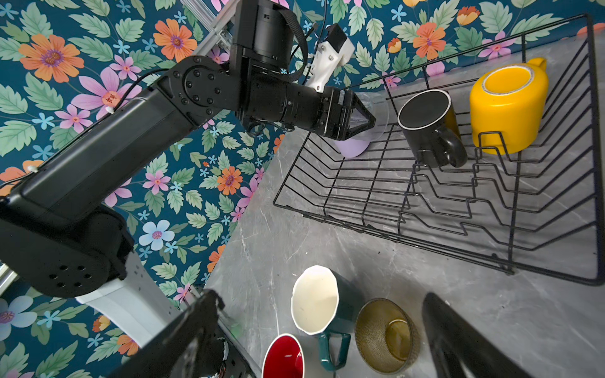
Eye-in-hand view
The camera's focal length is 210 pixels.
Would a small pan to the left move the dish rack at pixel (509, 213) closer to the edge of the picture?
=> yes
In a frame centered on the yellow mug at pixel (509, 92) with image x pointing right, is the x coordinate of the dark green mug at pixel (326, 300) negative or positive?
=> negative
In standard pixel coordinates, does the dark green mug at pixel (326, 300) have a smaller x-coordinate than the black mug at pixel (427, 114)?
=> yes
Using screen coordinates where y increases downward, is the dy needed to move a cursor from the dark green mug at pixel (326, 300) to the yellow mug at pixel (509, 92) positive or negative?
=> negative
If the image is covered over from the bottom upward, is the black mug at pixel (427, 114) hidden before the dark green mug at pixel (326, 300)?
=> no
